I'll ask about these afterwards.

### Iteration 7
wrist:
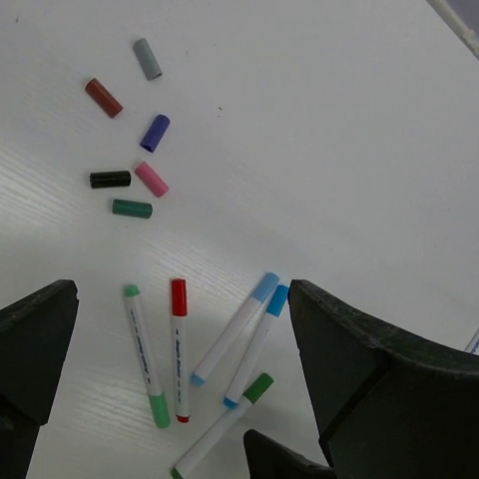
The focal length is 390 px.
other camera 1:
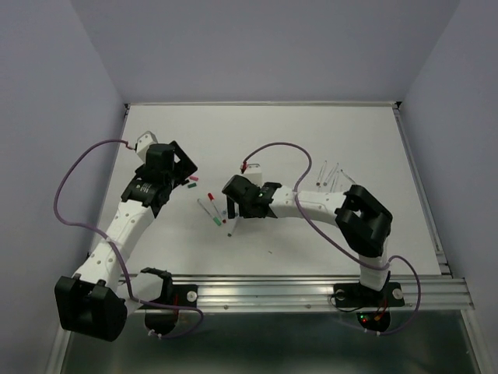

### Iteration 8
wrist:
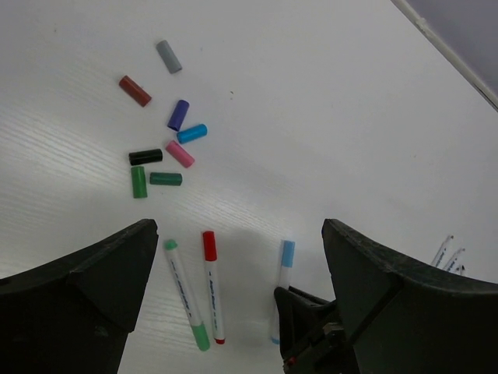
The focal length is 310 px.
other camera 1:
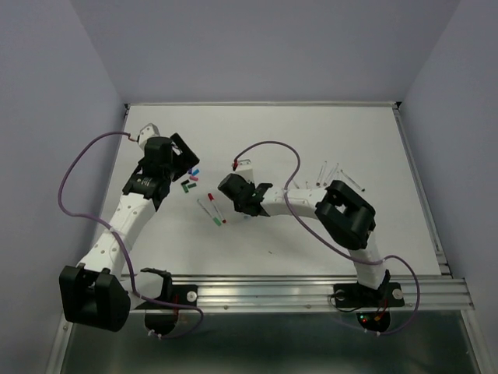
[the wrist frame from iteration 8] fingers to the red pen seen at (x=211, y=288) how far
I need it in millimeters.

201 mm

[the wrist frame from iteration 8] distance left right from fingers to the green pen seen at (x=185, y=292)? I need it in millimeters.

Left 61 mm

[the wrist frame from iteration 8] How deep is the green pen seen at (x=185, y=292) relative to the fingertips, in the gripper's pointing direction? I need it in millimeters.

34 mm

